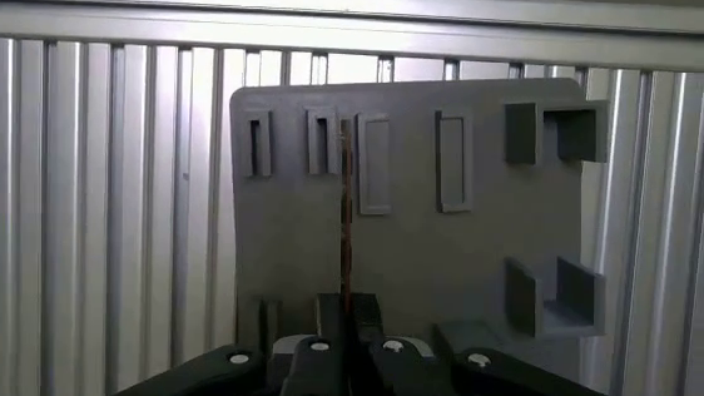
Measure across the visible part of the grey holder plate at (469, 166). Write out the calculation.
Actual size ≈ 20.5 cm
Edge pixels: (236, 228), (579, 228)
Apparent size = 579 - 236 = 343 px
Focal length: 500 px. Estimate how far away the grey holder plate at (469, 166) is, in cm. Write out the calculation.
Depth = focal length · actual size / apparent size = 500 · 20.5 / 343 = 29.9 cm
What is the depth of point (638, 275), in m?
0.304
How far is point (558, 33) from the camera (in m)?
0.296
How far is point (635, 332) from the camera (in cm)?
30.6
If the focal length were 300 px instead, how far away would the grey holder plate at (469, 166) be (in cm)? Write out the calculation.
Depth = focal length · actual size / apparent size = 300 · 20.5 / 343 = 17.9 cm
